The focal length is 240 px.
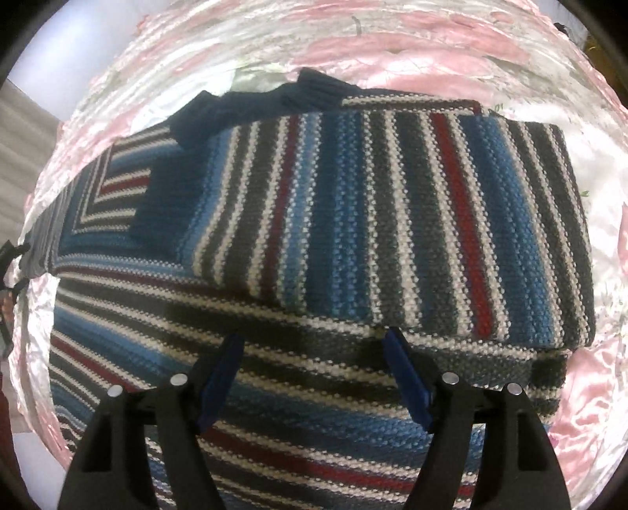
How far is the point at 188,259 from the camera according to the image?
0.161m

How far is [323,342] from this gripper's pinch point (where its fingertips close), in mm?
6

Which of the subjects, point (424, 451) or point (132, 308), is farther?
point (132, 308)

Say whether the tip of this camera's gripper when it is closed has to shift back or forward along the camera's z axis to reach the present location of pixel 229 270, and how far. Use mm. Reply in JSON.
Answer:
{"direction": "forward", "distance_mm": 21}

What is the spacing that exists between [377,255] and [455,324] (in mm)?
58

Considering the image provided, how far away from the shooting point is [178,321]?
15.0 centimetres

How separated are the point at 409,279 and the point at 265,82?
0.771ft

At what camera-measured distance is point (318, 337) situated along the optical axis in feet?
0.428

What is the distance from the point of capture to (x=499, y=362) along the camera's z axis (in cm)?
9.7

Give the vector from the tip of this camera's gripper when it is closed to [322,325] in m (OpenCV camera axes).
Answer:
(0.004, -0.004, 0.003)

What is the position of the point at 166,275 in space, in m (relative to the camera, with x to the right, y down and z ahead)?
(-0.114, 0.007, 0.163)

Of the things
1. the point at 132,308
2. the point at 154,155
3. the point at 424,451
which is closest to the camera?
the point at 424,451

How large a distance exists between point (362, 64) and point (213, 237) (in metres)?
0.214

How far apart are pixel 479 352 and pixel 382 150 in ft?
0.452

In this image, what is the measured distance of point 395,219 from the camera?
13.2cm

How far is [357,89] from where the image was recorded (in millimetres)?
163

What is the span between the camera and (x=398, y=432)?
0.104 m

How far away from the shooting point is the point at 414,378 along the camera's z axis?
7.6 centimetres

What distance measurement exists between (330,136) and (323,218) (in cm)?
6.4

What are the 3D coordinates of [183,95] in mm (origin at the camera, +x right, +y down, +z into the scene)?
(-161, -213, 210)

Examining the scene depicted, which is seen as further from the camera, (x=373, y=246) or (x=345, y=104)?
(x=345, y=104)

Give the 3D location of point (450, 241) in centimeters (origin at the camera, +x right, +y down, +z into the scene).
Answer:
(7.7, -1.4, 12.0)

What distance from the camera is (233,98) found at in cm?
19.3

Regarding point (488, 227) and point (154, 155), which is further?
point (154, 155)

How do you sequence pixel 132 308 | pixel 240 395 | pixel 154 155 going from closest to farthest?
pixel 240 395
pixel 132 308
pixel 154 155

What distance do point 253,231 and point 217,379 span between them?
0.333ft

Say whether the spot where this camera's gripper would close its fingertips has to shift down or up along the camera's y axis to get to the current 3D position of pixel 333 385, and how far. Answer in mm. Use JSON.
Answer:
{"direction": "down", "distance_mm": 28}
